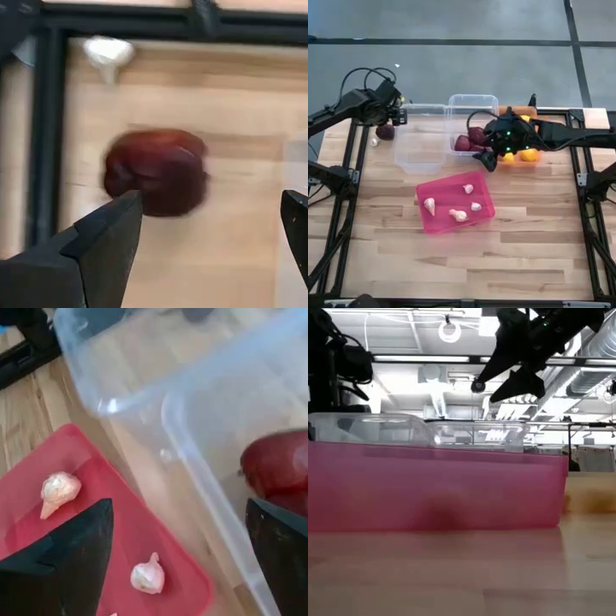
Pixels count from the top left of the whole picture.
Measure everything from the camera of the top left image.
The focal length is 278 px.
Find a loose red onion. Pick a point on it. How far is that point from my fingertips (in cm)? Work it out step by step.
Where the fingertips would meet: at (216, 205), depth ≈ 11.0 cm
Loose red onion: at (157, 171), depth ≈ 17.2 cm
Forward = object depth - fingertip depth = 17.2 - 11.0 = 6.2 cm
Right of the fingertips ≈ -3.1 cm
Down from the fingertips ≈ -1.0 cm
Total distance = √(forward² + right² + down²) = √(6.2² + (-3.1)² + (-1.0)²) = 7.0 cm
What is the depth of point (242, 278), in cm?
22.9
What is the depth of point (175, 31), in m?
0.211
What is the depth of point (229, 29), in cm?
20.9
